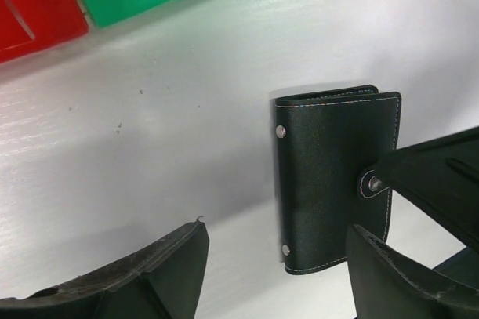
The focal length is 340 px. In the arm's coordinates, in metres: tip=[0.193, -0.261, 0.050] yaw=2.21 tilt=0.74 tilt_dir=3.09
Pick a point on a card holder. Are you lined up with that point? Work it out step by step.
Card holder: pixel (338, 125)
Where the gripper would land if lowered straight down: (237, 198)
Offset right in the picture: about 0.052 m
Offset up in the picture: about 0.038 m
Picture right, in the arm's axes = (cos(yaw), sin(yaw)) = (cos(2.21), sin(2.21)) = (-0.597, 0.803)
Picture up, in the arm's axes = (-sin(yaw), cos(yaw)) = (-0.803, -0.597)
Move = offset right * picture right + offset up * picture up = 0.052 * (-0.597, 0.803) + 0.038 * (-0.803, -0.597) = (-0.062, 0.019) m
New position = tip + move = (0.193, -0.261) + (-0.062, 0.019) = (0.131, -0.242) m
Distance to move = sqrt((-0.062)^2 + 0.019^2) = 0.065 m
Lined up (within 0.02 m)? 0.065 >= 0.02, so no
